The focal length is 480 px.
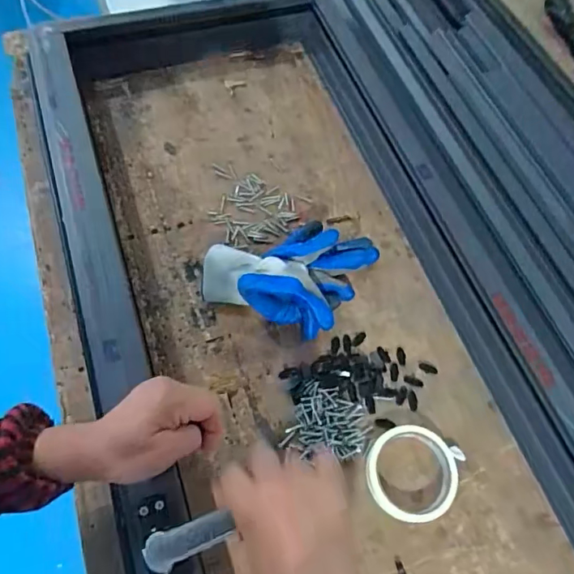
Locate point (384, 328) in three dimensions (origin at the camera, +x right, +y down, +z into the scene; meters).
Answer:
(0.120, 0.051, 0.586)

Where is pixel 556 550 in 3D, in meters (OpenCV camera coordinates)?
(0.281, 0.274, 0.496)

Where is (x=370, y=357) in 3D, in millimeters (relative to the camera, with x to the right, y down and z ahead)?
(100, 84, 568)

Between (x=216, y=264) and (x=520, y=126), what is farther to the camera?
(x=520, y=126)

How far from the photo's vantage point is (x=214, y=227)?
63.5 centimetres

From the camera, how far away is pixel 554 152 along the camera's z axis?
2.296 ft

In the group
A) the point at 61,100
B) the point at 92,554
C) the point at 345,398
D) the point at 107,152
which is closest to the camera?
the point at 92,554

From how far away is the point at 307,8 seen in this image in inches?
30.02

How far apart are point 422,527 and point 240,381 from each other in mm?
246

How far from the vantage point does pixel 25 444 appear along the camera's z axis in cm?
36.8

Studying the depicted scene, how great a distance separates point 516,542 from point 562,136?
0.548 meters

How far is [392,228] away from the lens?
64.9 centimetres

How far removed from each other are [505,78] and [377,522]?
0.652 meters

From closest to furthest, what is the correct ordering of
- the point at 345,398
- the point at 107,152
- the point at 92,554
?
the point at 92,554, the point at 345,398, the point at 107,152

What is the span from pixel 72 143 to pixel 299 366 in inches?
14.98

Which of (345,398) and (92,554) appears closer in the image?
(92,554)

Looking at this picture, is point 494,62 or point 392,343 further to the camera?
point 494,62

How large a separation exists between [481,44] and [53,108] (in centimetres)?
62.4

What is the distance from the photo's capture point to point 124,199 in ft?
2.100

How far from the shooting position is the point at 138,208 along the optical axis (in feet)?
2.084

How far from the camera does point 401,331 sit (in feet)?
1.922

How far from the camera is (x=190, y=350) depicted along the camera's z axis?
56.0 centimetres

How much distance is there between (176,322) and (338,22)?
1.785 ft
